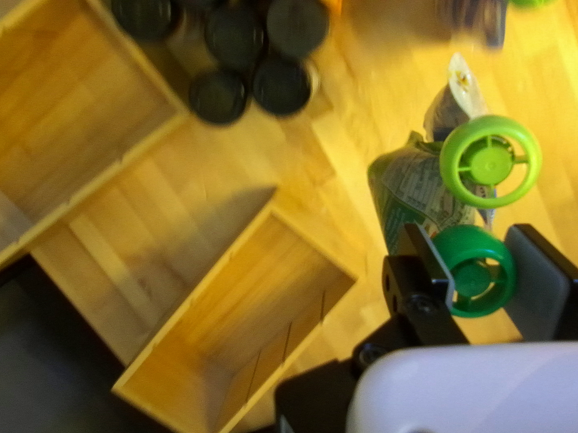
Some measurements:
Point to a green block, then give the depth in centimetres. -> not found
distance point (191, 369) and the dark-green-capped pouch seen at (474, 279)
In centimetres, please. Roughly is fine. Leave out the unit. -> 44
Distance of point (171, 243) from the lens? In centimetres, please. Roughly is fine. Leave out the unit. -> 50
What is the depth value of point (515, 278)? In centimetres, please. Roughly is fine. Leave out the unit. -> 14
